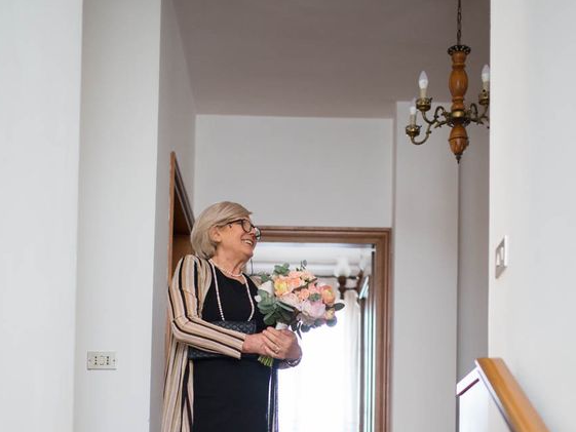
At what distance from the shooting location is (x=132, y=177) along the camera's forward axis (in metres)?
4.28

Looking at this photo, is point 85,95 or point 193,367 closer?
point 193,367

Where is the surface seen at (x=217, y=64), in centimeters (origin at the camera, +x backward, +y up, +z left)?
(-607, 90, 42)

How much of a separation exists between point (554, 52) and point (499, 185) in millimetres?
535

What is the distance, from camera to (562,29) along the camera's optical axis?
7.92 ft

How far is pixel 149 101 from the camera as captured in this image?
4340mm

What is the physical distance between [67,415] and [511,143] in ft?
4.50

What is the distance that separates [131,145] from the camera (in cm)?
431

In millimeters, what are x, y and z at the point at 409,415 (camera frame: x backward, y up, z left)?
(-6531, -1269, -772)

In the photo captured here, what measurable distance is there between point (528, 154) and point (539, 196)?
123 millimetres

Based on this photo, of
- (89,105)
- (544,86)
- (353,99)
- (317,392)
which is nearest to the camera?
(544,86)

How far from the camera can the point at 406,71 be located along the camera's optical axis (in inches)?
242

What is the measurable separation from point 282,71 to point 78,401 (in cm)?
273

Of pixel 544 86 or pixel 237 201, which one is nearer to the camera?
pixel 544 86

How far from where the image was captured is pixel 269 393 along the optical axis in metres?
3.56

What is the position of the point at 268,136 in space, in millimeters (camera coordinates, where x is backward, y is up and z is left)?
(-7042, 543, 134)

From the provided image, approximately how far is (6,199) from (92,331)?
1.95 metres

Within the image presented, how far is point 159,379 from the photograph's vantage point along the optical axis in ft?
14.9

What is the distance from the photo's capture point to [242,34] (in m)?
5.58

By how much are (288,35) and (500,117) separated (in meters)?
2.85

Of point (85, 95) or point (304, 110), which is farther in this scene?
point (304, 110)

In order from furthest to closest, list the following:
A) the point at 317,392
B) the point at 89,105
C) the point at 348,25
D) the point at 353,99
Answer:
1. the point at 317,392
2. the point at 353,99
3. the point at 348,25
4. the point at 89,105

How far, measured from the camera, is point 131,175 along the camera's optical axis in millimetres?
4284
